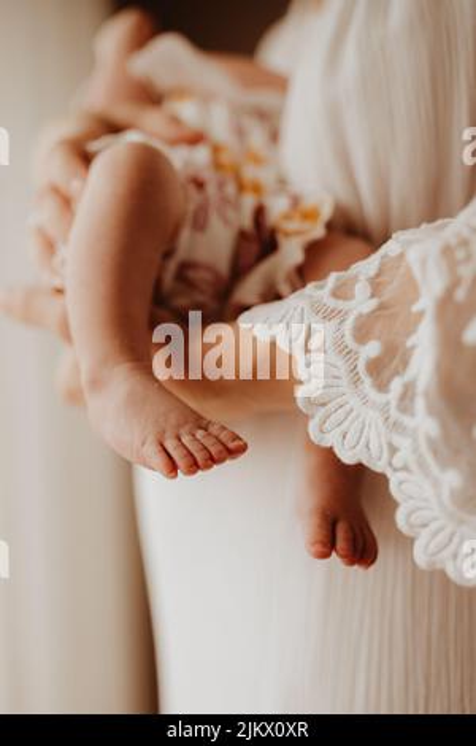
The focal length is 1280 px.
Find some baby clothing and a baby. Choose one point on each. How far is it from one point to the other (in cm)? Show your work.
Baby clothing: pixel (224, 191), depth ≈ 68.0 cm
Baby: pixel (191, 256), depth ≈ 65.4 cm
Difference in the image plane ≈ 4.0 cm
Depth difference = 68.0 − 65.4 = 2.6 cm
Distance = √(difference in the image plane² + depth difference²) = √(4.0² + 2.6²) = 4.8 cm
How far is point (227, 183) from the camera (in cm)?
68.8
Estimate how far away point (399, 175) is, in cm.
62.6
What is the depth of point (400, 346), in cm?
49.1
